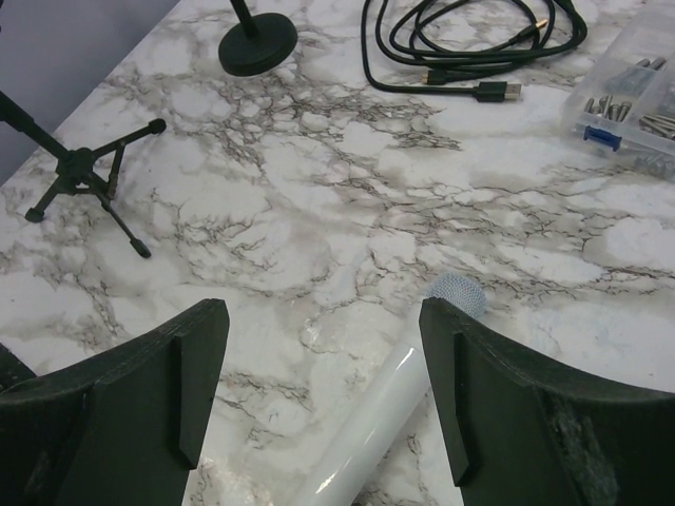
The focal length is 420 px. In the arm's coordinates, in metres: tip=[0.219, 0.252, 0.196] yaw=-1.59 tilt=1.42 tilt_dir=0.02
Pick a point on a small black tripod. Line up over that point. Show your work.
Small black tripod: pixel (76, 176)
Where the gripper would land: (388, 398)
Gap right in the image ≈ -0.303 m
Gap up in the image ≈ 0.233 m
Image right, in the arm's axes = (cos(yaw), sin(yaw)) = (cos(-1.59), sin(-1.59)) = (-0.019, -1.000)
Image up, in the arm's axes = (-sin(yaw), cos(yaw)) = (1.000, -0.019)
Move = gap right · image right + gap up · image up = -0.303 · (-0.019, -1.000) + 0.233 · (1.000, -0.019) = (0.239, 0.299) m
New position = tip + move = (0.219, 0.252) + (0.239, 0.299) = (0.458, 0.551) m
Distance to move = √(0.239² + 0.299²) = 0.383 m
Lined up already (within 0.02 m)? 0.383 ≥ 0.02, so no
